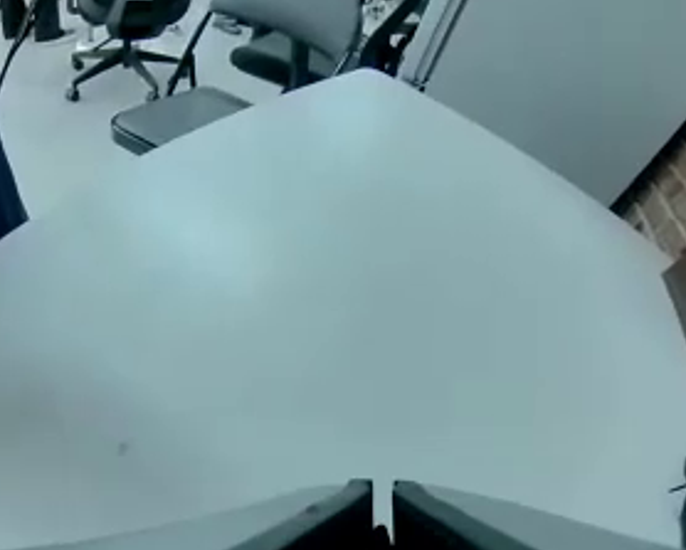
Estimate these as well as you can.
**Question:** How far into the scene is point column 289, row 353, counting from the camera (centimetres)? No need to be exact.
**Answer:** 17 centimetres

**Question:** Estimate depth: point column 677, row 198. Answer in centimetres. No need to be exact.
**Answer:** 57 centimetres

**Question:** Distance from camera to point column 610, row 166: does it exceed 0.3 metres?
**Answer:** yes

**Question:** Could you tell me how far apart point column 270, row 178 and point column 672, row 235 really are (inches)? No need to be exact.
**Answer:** 28 inches

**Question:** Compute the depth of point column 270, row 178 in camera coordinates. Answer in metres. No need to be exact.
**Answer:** 0.25 metres

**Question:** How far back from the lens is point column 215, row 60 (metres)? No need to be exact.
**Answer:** 1.82 metres

